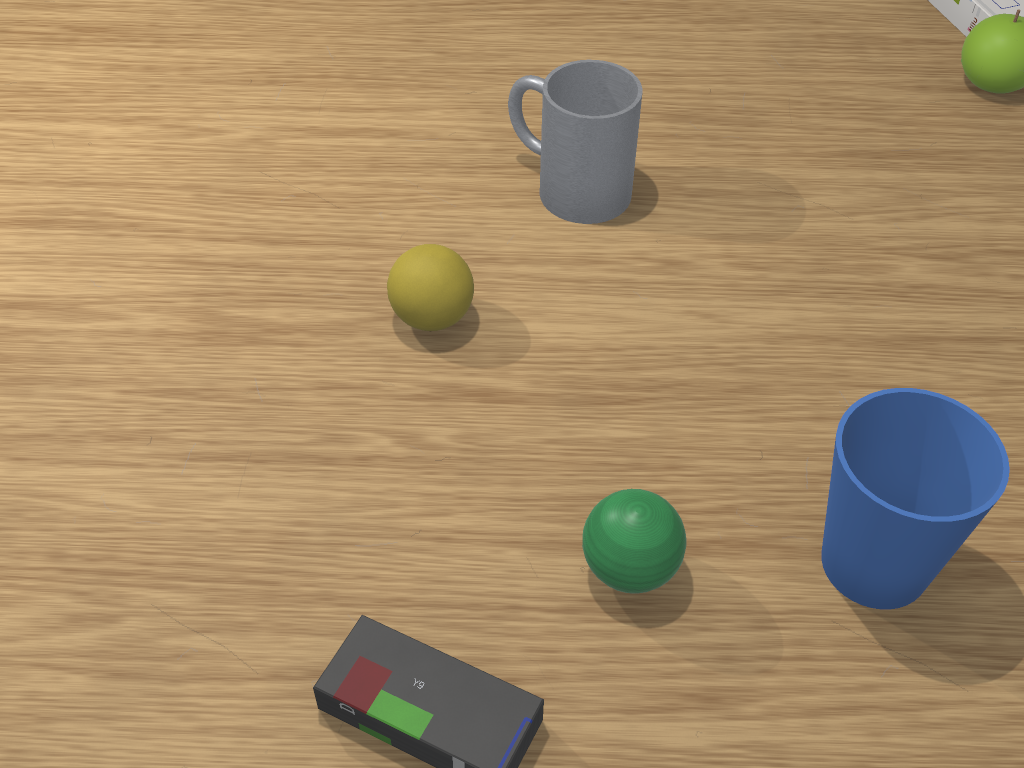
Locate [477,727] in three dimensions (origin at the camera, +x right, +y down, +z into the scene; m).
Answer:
(-0.017, 0.169, 0.598)

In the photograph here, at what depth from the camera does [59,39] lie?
103.1 cm

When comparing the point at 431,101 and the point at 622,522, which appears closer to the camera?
the point at 622,522

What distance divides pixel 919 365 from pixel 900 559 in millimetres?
209

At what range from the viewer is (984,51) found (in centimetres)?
95.5

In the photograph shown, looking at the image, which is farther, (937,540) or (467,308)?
(467,308)

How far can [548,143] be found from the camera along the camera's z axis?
2.783ft

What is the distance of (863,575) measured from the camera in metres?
0.65

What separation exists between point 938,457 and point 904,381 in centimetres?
13.2

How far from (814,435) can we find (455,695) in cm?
28.7

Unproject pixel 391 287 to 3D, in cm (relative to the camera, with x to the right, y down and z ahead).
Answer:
(-7.7, -6.2, 78.1)

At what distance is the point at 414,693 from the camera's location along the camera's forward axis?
610 mm

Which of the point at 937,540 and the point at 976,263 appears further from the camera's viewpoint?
the point at 976,263

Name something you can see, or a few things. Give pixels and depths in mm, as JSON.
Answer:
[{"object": "box", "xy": [427, 701], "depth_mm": 607}, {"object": "cup", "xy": [912, 474], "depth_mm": 676}]

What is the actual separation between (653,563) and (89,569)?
0.32 metres

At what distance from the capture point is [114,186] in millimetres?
905

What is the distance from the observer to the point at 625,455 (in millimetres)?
742

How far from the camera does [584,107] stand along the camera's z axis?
34.77 inches
